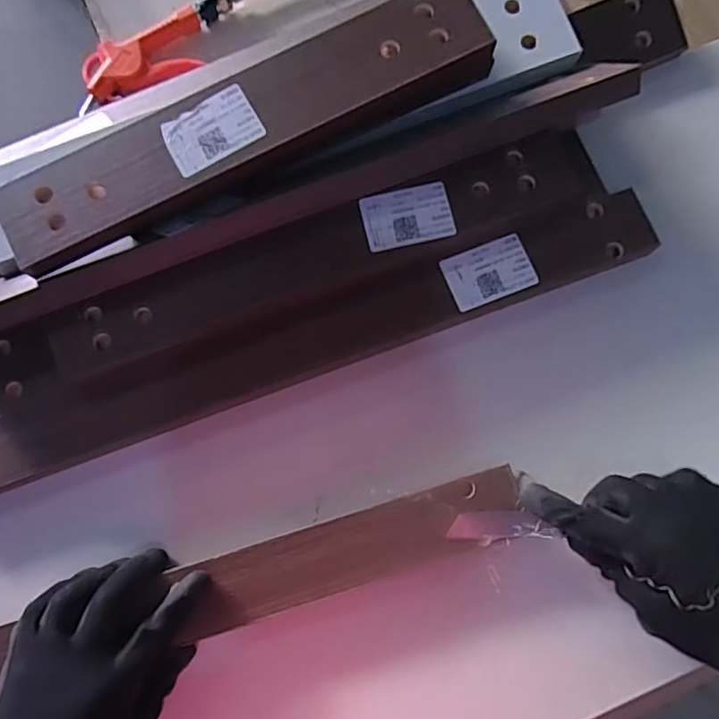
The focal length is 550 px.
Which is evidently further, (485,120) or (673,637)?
(485,120)

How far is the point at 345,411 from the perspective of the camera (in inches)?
14.81

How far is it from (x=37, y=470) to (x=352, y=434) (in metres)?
0.21

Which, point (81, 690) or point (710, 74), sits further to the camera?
point (710, 74)

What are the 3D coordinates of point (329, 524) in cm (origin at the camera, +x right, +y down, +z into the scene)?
(-2.0, 10.8, 35.1)

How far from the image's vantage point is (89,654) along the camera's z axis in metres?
0.29

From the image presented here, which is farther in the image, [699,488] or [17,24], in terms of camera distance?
[17,24]

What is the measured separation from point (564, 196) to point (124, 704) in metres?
0.43

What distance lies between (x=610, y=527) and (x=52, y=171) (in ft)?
1.31

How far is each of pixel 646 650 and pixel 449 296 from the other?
0.26 m

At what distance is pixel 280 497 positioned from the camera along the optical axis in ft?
1.22

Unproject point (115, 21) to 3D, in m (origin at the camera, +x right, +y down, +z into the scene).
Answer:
(-0.267, -0.365, 0.620)

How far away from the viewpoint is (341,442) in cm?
37.3

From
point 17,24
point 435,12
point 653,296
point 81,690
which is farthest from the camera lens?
point 17,24

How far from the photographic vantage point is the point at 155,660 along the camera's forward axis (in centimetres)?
31.4

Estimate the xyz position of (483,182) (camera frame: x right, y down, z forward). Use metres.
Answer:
(0.084, -0.120, 0.394)

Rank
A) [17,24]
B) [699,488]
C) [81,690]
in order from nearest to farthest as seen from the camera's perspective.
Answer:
[81,690]
[699,488]
[17,24]

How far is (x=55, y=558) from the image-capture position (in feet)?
1.15

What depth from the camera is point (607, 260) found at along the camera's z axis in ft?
1.33

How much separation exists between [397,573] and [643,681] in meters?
0.17

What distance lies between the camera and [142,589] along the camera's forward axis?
32.9cm

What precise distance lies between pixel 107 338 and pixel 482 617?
1.008 ft

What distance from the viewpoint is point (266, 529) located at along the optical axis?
1.201ft
